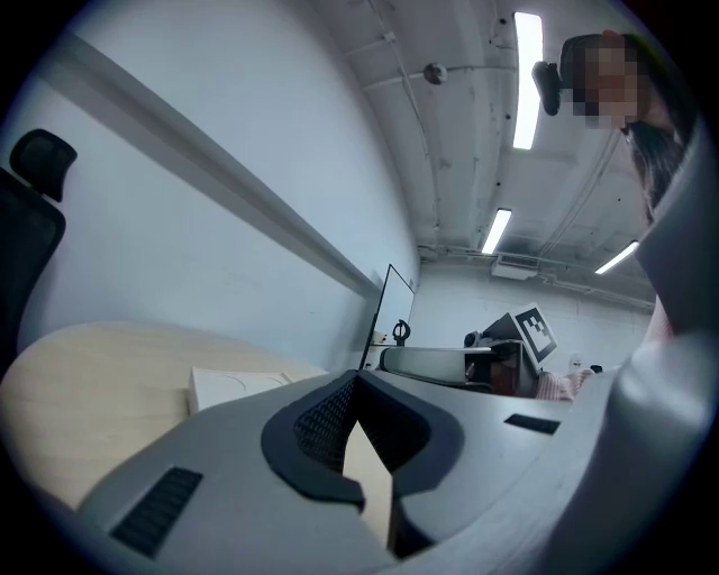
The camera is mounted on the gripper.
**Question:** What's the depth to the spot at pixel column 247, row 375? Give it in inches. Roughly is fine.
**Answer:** 13 inches

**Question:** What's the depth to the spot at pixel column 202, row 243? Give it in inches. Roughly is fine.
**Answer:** 23 inches

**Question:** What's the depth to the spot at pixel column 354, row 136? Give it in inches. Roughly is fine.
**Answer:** 45 inches

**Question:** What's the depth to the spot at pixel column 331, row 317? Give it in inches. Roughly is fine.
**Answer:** 58 inches

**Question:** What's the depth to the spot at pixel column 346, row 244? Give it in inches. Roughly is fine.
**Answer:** 50 inches

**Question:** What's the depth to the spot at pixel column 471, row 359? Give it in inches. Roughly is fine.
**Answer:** 5 inches

